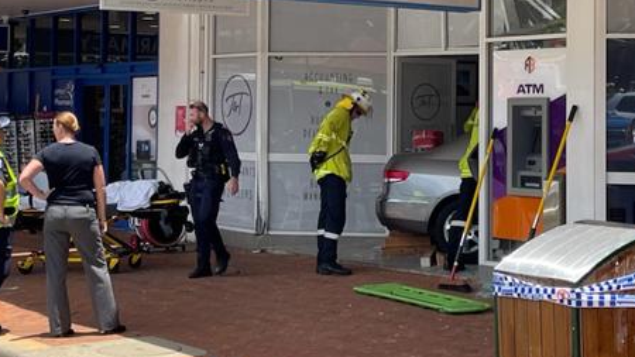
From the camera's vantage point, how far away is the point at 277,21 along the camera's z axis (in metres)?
15.4

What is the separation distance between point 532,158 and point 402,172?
2.18 m

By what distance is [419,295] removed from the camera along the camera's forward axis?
1121 centimetres

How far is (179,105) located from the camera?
1665cm

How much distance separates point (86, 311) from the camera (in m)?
11.1

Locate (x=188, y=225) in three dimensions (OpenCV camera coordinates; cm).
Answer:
(-152, 55, 1474)

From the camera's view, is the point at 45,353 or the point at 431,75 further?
the point at 431,75

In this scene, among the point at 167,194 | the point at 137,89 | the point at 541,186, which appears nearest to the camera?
the point at 541,186

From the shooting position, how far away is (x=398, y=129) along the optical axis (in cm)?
1506

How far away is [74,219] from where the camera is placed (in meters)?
9.63

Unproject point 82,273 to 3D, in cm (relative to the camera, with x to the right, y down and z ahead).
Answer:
(-253, 102, 1352)

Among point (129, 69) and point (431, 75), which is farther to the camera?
point (129, 69)

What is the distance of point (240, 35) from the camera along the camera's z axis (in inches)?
622

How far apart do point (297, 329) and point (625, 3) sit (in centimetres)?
411

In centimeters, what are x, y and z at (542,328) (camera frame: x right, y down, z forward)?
(104, 69, 577)

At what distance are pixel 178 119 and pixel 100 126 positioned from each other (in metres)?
3.02

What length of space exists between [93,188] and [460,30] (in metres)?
5.75

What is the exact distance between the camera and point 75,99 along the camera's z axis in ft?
64.7

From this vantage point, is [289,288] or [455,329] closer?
[455,329]

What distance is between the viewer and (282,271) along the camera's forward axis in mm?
13314

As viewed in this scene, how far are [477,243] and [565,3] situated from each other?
282 centimetres

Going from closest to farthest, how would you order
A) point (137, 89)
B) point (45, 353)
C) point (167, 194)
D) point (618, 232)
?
point (618, 232), point (45, 353), point (167, 194), point (137, 89)

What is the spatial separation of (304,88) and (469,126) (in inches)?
110
